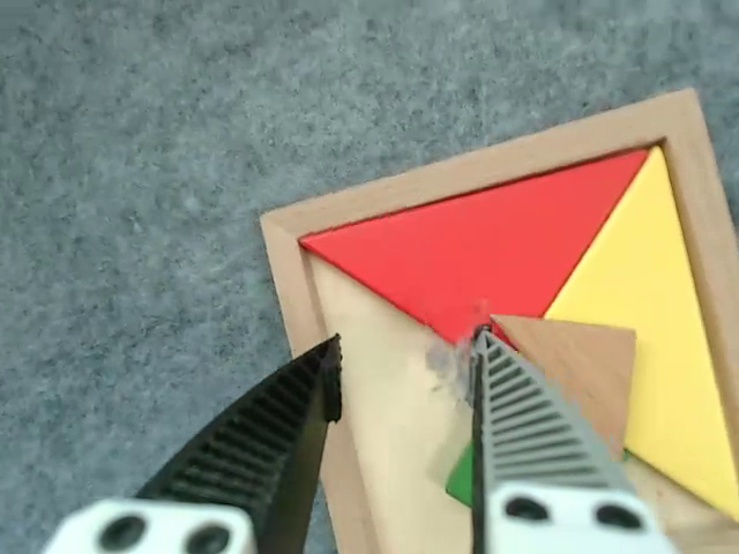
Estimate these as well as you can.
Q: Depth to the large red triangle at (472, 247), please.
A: 14.0 cm.
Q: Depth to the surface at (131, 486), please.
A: 17.0 cm.
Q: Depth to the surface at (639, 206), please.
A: 13.2 cm.
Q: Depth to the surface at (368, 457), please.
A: 15.2 cm.
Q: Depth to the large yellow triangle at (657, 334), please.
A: 13.1 cm.
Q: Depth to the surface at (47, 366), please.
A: 17.7 cm.
